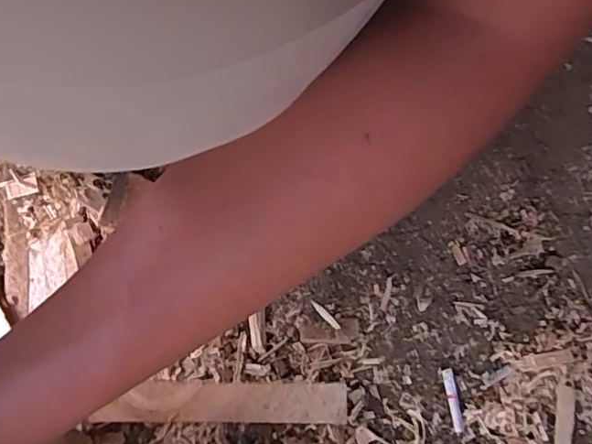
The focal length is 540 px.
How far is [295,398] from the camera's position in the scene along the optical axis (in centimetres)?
41.9

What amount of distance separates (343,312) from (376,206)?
28.8 cm

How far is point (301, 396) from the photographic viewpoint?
16.47 inches

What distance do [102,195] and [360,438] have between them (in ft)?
0.960

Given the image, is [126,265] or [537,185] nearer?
[126,265]

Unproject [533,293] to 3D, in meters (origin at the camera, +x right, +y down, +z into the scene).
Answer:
(0.194, 0.058, 0.449)

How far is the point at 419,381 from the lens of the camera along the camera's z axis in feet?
1.454

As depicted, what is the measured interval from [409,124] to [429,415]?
13.16 inches

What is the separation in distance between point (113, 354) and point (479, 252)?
36.1 centimetres

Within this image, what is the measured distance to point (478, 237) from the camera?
466mm

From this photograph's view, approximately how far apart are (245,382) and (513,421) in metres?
0.210

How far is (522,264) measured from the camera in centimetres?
45.3

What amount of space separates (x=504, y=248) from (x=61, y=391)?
0.378m

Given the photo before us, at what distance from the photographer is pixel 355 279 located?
462 millimetres

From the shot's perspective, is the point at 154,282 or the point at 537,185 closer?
the point at 154,282

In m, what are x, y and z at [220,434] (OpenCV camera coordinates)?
(-0.059, 0.164, 0.423)

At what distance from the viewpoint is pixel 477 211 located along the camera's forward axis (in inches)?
18.49

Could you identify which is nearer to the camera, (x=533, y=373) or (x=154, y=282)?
(x=154, y=282)

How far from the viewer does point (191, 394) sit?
1.375ft

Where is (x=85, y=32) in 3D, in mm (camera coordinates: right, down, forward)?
(-42, -37, 105)

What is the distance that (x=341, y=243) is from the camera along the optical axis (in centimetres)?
18.0
